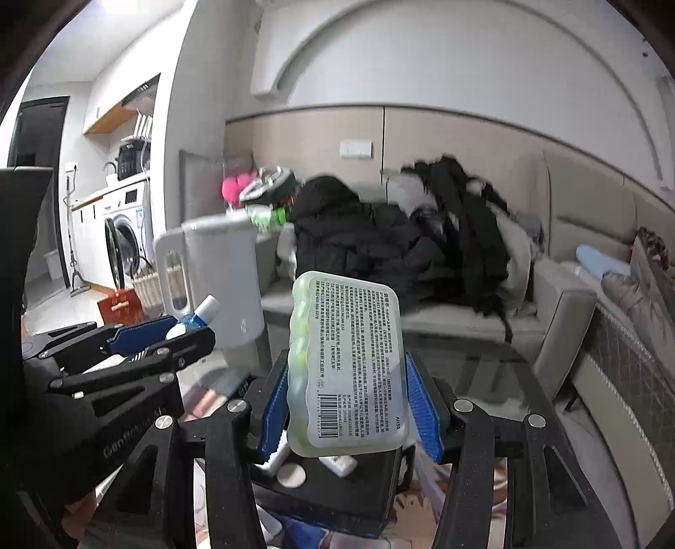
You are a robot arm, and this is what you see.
Pixel (252, 458) has a depth from the camera of sixty-two millimetres.
In this image, the depth of pixel (368, 169) is roughly one thousand two hundred forty-nine millimetres.
Seen from the camera, pixel (498, 411) lies at a depth of three hundred millimetres.
The camera is separated from pixel (450, 173) by eight hundred fifty millimetres.
The Euclidean distance from pixel (343, 285) to pixel (368, 169) measures one thousand two hundred ninety-nine millimetres.
The camera is separated from pixel (343, 285) by one hundred twenty-four millimetres.
The z-distance from the camera to pixel (399, 388) is one hundred eleven millimetres.
